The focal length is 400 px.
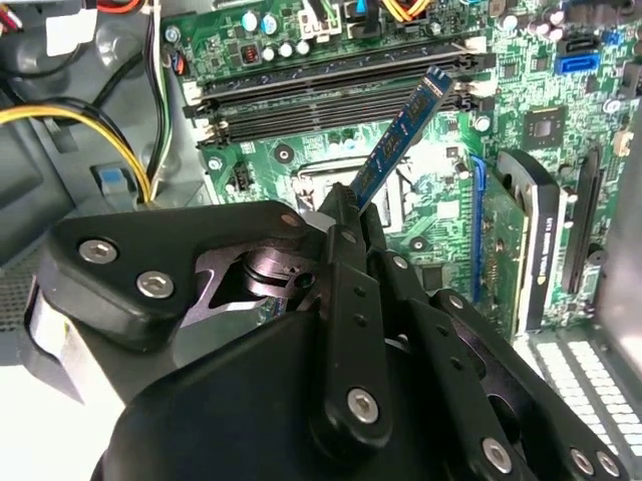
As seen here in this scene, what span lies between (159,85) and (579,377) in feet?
1.04

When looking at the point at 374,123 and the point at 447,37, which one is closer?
the point at 447,37

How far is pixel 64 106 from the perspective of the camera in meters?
0.18

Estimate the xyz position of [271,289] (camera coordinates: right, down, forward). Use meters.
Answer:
(-0.014, 0.015, 0.115)

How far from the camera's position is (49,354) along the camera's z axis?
0.08 meters

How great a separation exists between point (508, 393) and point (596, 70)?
18.6cm

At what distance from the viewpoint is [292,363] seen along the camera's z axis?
7.6cm

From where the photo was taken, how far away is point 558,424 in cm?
8.7

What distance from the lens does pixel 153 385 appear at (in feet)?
0.20

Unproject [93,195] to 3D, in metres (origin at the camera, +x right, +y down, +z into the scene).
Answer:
(-0.157, -0.029, 0.273)

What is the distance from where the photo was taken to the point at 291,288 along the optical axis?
0.386 ft

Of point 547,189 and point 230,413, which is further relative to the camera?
point 547,189

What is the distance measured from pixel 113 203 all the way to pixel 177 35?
11.5 centimetres

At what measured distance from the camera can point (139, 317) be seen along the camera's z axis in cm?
6.7

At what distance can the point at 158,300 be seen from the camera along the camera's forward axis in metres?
0.07

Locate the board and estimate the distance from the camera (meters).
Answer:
[272, 159], 0.240 meters

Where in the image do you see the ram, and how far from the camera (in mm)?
[401,136], 149 mm

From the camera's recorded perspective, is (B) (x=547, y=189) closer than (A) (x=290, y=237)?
No

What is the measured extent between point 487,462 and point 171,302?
0.197ft
